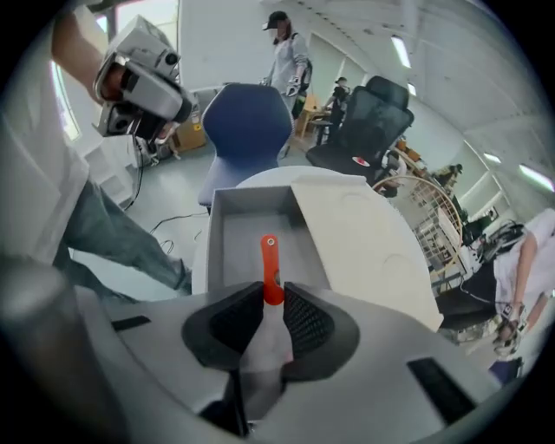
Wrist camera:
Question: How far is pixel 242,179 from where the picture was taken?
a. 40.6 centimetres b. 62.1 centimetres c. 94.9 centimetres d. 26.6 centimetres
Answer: b.

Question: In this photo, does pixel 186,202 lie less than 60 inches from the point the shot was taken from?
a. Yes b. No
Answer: a.

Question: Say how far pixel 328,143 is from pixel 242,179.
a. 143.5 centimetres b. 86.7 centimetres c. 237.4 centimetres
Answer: b.

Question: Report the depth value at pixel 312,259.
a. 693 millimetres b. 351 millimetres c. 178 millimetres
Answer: c.

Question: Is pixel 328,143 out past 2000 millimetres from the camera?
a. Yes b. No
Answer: b.

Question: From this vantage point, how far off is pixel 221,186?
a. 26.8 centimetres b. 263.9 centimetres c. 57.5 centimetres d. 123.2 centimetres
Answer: c.

